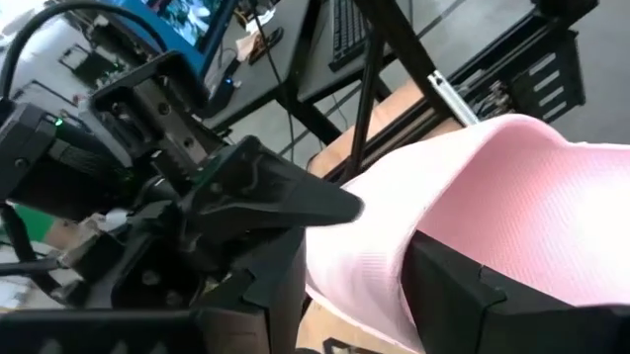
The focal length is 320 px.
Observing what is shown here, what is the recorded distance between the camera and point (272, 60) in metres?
1.012

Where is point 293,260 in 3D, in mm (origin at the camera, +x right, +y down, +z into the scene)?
(-6, 21, 81)

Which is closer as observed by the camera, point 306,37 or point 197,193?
point 197,193

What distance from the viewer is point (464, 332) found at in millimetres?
65

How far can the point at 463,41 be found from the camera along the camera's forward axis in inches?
68.61

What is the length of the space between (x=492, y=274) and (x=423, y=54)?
1.680ft

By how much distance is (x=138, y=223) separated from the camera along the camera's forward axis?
18.4 cm

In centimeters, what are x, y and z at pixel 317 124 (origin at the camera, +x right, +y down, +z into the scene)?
(0.9, -15.7, 95.5)

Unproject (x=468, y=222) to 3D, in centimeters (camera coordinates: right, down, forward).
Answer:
(7.6, 2.3, 15.8)

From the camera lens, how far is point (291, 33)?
1028mm

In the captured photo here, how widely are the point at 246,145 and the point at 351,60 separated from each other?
0.731m

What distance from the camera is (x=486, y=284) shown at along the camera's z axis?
65 mm

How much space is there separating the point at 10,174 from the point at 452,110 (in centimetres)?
55.1

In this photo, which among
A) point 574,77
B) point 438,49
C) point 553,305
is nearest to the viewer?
point 553,305

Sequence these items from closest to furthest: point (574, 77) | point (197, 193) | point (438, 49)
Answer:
point (197, 193)
point (574, 77)
point (438, 49)

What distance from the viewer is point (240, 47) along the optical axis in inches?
46.54

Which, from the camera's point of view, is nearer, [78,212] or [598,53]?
[78,212]

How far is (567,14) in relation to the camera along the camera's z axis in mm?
510

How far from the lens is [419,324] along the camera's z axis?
0.086 meters

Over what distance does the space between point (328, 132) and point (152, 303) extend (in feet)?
2.769

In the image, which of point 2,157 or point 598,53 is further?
point 598,53

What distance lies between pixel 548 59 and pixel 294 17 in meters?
0.788

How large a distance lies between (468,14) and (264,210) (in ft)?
7.039
